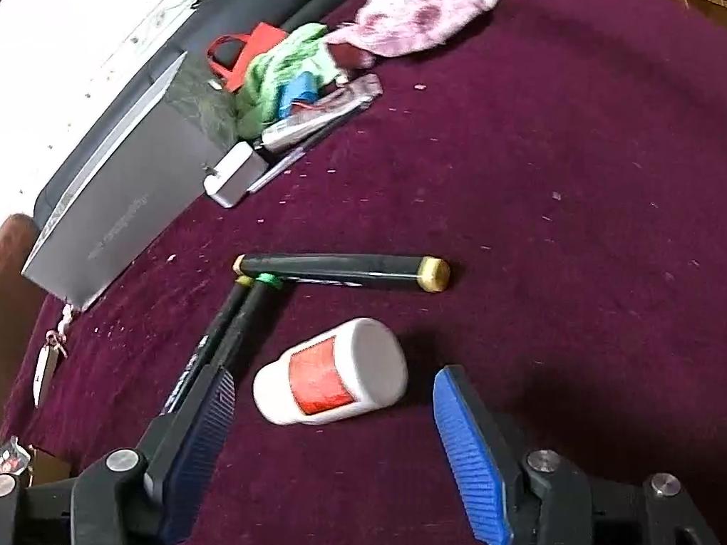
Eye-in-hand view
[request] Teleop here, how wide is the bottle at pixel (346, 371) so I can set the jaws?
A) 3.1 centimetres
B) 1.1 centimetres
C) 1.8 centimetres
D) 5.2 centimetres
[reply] A)
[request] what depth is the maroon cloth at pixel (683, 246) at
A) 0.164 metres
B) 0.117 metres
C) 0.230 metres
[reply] B)
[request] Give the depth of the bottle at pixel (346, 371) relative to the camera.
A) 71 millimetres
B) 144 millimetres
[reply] B)
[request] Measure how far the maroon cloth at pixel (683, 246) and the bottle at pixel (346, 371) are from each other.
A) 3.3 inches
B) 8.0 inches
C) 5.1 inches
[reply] C)
